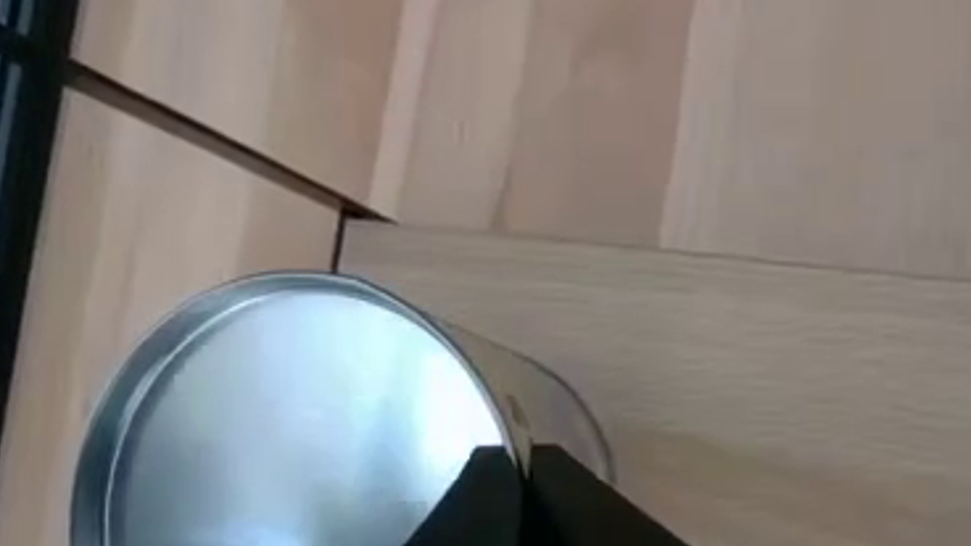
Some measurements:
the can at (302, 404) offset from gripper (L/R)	Left by 3 cm
